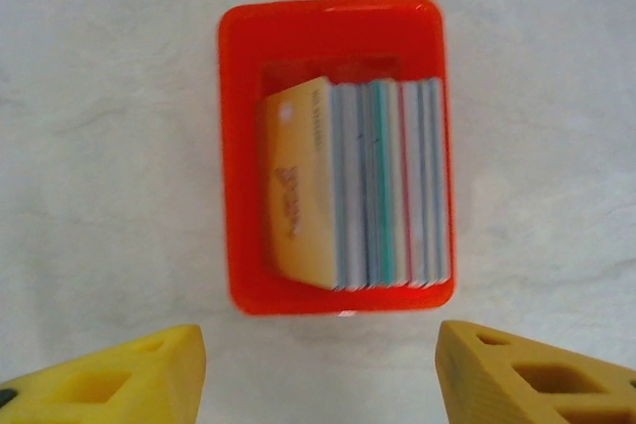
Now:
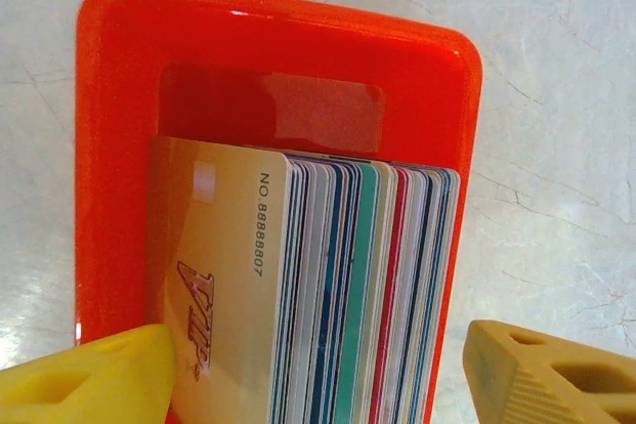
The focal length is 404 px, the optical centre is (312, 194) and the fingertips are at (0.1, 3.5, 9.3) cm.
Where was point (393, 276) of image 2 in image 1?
[405, 147]
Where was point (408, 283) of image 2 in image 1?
[416, 150]
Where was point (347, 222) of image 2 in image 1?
[369, 115]
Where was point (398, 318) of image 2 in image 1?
[413, 174]
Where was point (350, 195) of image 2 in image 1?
[369, 98]
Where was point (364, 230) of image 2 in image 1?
[380, 119]
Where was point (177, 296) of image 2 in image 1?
[276, 191]
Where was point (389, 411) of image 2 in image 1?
[420, 244]
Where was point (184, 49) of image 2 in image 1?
[272, 51]
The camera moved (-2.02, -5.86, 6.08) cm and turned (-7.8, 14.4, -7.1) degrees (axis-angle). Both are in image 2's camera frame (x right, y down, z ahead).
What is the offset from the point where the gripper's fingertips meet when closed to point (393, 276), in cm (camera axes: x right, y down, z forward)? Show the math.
In image 1: (405, 147)
Lens distortion: small
With the camera's turn undone = (405, 147) rotated by (7.8, -14.4, 7.1) degrees = (311, 98)
Disparity in y = 98 - 276 = -178 px
Pixels from centre = 98 - 194 = -96 px
Depth = (focal length · move down - pixels from centre · move ahead) / disparity = (404 · (-5.86) - (-96) · 6.08) / (-178) = (-2367.44 - (-583.68)) / (-178) = -1783.76 / (-178) = 10.0 cm
Right of the camera = (x - centre x) · depth / focal length = (393 - 312) · 10.0 / 404 = 2.0 cm
Down from the camera = (y - centre y) · depth / focal length = (276 - 194) · 10.0 / 404 = 2.0 cm
From the fingertips = (right, down, depth) - fingertips = (2.0, 2.0, 10.0) - (0.1, 3.5, 9.3) = (1.9, -1.5, 0.7) cm
If I closed now, would that point be between the fingertips? maybe
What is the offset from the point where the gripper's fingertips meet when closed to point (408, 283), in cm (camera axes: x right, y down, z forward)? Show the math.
In image 1: (416, 150)
Lens distortion: small
With the camera's turn undone = (416, 150) rotated by (7.8, -14.4, 7.1) degrees = (321, 102)
Disparity in y = 102 - 283 = -181 px
Pixels from centre = 102 - 194 = -92 px
Depth = (focal length · move down - pixels from centre · move ahead) / disparity = (404 · (-5.86) - (-92) · 6.08) / (-181) = (-2367.44 - (-559.36)) / (-181) = -1808.08 / (-181) = 10.0 cm
Right of the camera = (x - centre x) · depth / focal length = (408 - 312) · 10.0 / 404 = 2.4 cm
Down from the camera = (y - centre y) · depth / focal length = (283 - 194) · 10.0 / 404 = 2.2 cm
From the fingertips = (right, down, depth) - fingertips = (2.4, 2.2, 10.0) - (0.1, 3.5, 9.3) = (2.3, -1.3, 0.7) cm
If I closed now, would that point be between the fingertips? maybe
